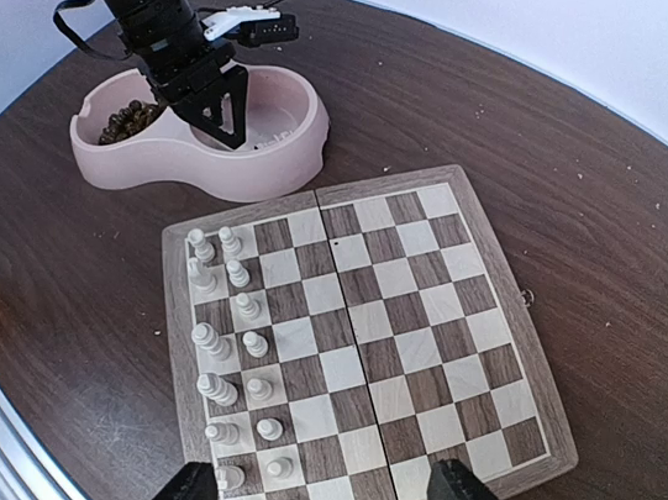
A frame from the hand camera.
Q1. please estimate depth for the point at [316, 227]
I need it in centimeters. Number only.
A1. 35.4

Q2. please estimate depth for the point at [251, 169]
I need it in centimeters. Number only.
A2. 37.0

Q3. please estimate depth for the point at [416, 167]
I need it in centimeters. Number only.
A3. 41.6

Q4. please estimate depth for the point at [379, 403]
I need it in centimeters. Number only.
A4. 28.4

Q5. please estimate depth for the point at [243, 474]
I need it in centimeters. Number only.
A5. 25.9

